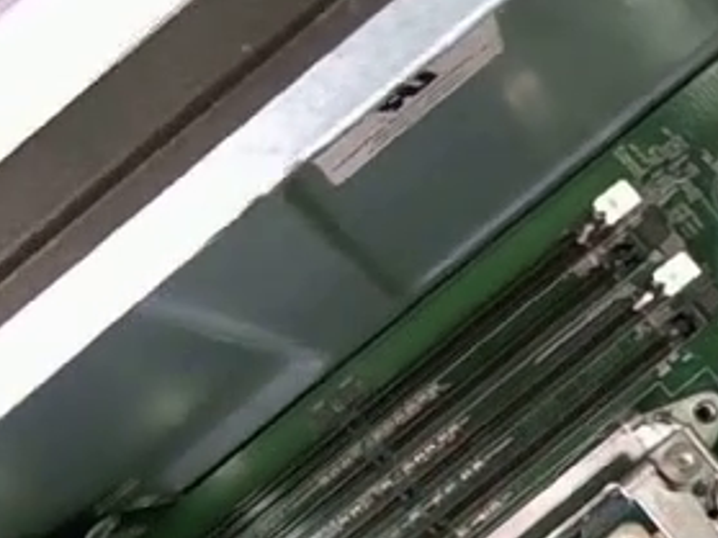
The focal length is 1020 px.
depth of the point at (x=50, y=284): 100 mm
range to the point at (x=577, y=335): 233 mm
the point at (x=322, y=73) vs the point at (x=513, y=477) closest: The point at (x=322, y=73)
more distant of the point at (x=34, y=276) / the point at (x=364, y=178): The point at (x=364, y=178)
